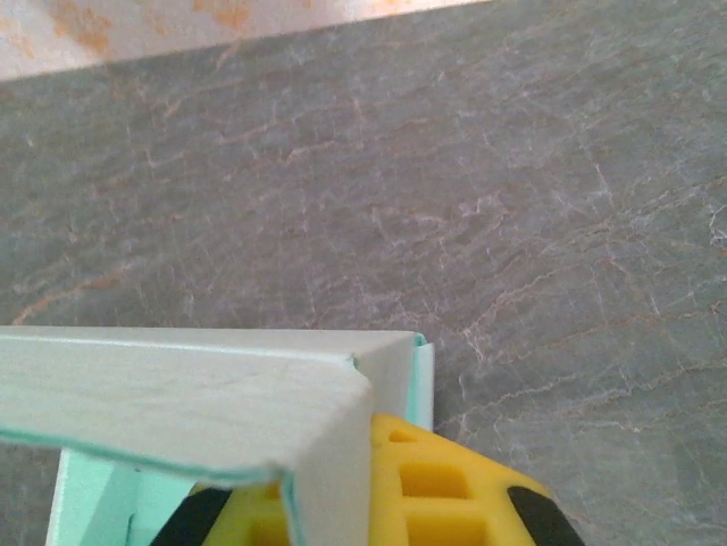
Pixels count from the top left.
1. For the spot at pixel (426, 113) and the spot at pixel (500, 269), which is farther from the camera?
The spot at pixel (426, 113).
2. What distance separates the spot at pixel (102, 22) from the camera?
Approx. 40.3 cm.
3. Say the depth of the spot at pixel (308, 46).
Approx. 38.7 cm.
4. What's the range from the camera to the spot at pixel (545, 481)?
Approx. 19.4 cm.
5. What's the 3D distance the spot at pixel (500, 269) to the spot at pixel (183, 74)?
Approx. 33.8 cm.
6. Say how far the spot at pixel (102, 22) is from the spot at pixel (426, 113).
Approx. 31.9 cm.
